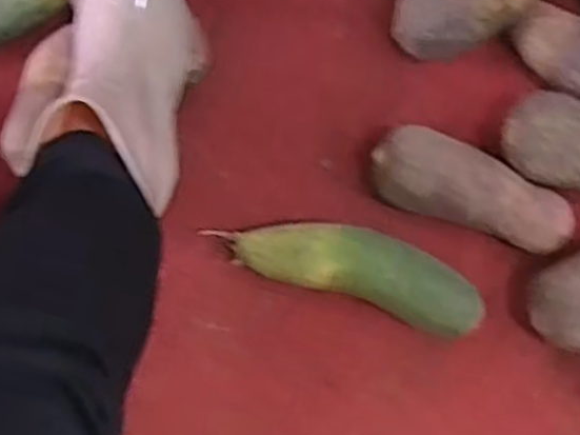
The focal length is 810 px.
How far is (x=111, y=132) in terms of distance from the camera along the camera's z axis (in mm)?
505

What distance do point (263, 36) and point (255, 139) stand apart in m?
0.114

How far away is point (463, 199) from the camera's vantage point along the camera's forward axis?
2.152ft

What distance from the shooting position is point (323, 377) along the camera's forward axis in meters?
0.664

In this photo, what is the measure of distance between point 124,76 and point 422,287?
275 millimetres

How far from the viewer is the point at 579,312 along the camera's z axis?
2.015ft

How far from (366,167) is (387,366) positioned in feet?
0.558

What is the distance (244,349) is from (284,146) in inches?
7.60

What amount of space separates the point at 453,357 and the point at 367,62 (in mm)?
296

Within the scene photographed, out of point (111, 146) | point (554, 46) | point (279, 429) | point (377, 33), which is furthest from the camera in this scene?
point (377, 33)

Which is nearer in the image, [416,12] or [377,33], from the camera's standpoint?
[416,12]

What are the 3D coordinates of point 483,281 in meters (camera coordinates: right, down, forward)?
(0.163, 0.054, 0.685)

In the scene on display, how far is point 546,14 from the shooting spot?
28.37 inches

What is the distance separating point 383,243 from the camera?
24.65 inches

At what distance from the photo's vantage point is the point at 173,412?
641 millimetres

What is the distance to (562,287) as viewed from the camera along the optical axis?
618 millimetres

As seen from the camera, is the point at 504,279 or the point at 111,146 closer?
the point at 111,146

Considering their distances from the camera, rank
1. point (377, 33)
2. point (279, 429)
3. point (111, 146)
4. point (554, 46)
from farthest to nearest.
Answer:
1. point (377, 33)
2. point (554, 46)
3. point (279, 429)
4. point (111, 146)

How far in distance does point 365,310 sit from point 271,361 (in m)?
0.090

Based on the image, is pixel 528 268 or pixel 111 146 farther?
pixel 528 268

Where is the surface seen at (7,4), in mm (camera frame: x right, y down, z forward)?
(-247, -186, 697)

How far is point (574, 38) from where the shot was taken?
71.0 cm

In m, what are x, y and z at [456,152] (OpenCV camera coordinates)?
(0.136, -0.053, 0.666)
